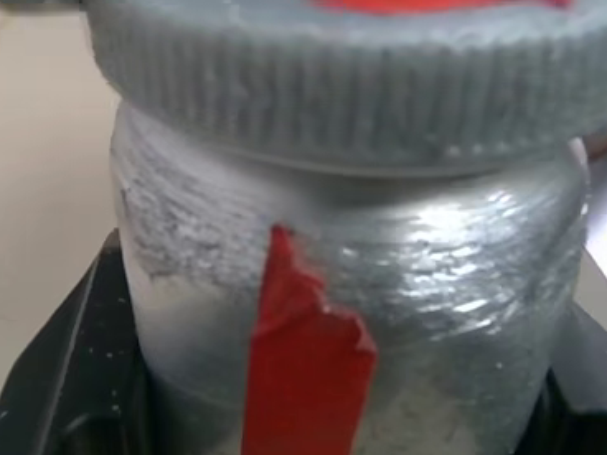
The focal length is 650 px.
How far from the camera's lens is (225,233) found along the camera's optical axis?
0.178 feet

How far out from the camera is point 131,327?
2.58 inches

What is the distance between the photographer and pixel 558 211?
0.06 meters

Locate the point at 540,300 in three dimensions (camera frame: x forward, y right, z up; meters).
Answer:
(0.059, 0.020, -0.006)

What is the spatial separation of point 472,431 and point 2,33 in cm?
53.4

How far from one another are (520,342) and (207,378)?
0.090 feet

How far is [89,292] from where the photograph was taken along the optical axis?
0.226 ft

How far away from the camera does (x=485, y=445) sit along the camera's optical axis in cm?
6.4

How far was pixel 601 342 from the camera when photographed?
0.07 m

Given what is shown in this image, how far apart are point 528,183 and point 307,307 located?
0.070 feet

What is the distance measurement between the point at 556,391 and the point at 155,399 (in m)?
0.04

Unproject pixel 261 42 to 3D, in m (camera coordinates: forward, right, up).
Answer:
(0.050, -0.003, 0.014)

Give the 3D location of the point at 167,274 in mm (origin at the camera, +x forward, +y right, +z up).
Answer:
(57, -12, -4)

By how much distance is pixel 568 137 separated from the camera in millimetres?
55

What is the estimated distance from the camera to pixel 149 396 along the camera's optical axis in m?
0.07

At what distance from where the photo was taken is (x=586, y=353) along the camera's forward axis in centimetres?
6.8
